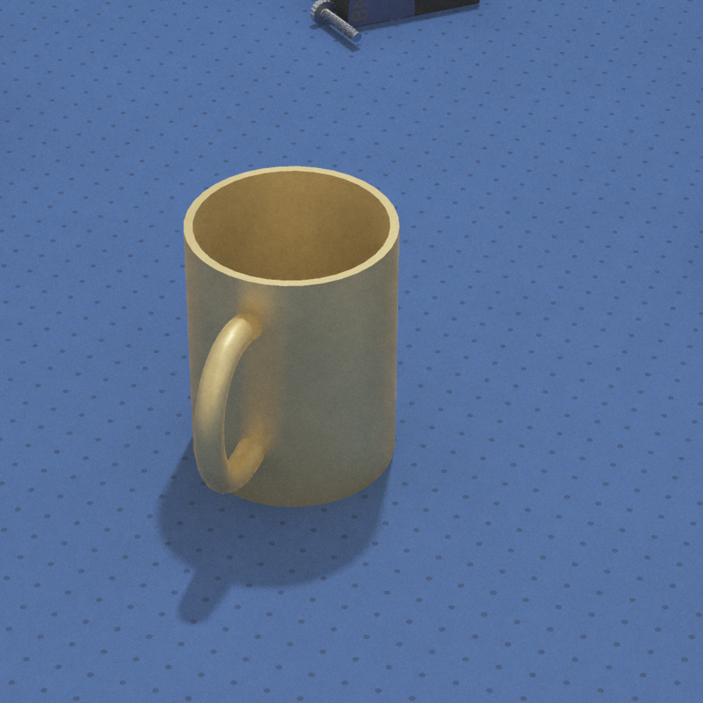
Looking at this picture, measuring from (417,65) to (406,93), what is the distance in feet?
0.08

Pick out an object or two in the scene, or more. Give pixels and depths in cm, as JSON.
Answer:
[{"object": "mug", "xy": [292, 334], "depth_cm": 79.7}]

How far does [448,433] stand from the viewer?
0.88m

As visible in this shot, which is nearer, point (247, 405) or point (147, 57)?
point (247, 405)

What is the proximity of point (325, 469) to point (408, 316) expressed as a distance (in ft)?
0.38

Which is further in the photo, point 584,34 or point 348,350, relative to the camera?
point 584,34

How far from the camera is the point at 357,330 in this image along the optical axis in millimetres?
806

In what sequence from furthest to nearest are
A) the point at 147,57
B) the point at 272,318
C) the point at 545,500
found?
1. the point at 147,57
2. the point at 545,500
3. the point at 272,318

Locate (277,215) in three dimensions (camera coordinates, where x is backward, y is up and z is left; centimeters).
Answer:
(-85.2, 4.8, 2.6)

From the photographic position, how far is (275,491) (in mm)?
838

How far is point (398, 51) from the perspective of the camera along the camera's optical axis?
3.595 feet

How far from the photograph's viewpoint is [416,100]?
1.06 meters

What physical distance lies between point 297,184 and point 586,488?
0.15m

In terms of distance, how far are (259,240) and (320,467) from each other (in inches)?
3.34

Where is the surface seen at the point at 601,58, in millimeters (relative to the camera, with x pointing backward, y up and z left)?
(-1092, 131, -112)

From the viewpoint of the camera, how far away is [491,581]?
811mm

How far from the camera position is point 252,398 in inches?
32.13

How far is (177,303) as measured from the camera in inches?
36.95
